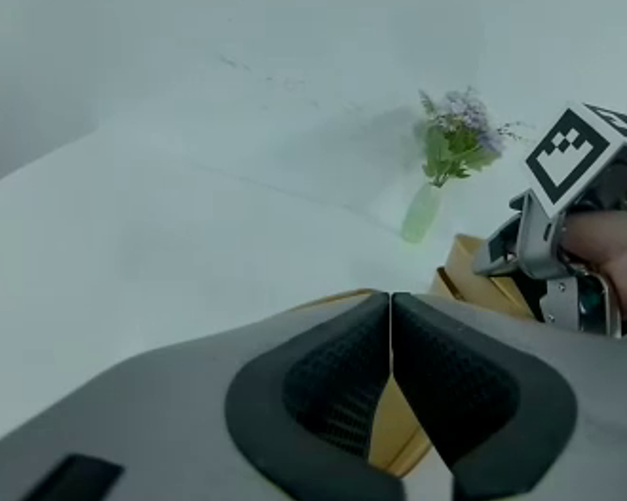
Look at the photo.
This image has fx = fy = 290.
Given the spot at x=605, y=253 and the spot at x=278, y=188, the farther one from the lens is the spot at x=278, y=188.
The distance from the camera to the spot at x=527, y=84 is 0.549m.
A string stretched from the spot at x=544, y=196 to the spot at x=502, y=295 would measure 0.130m.
